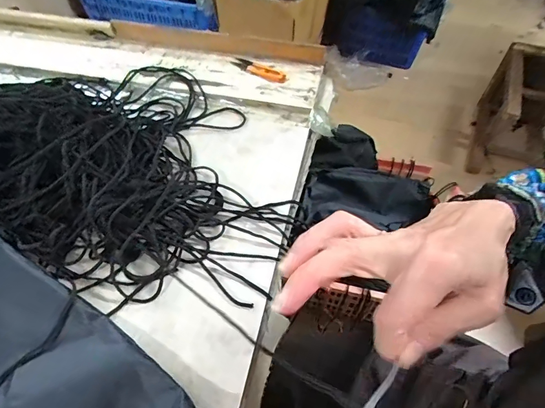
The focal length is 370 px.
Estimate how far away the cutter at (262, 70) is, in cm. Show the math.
Opposite edges: (235, 59), (286, 80)
Physical size across the view: about 9.1 cm
Size in pixels = sqrt((286 - 235)^2 + (80 - 59)^2) = 55 px
Distance = focal length * physical size / size in pixels = 370 * 9.1 / 55 = 61.2 cm
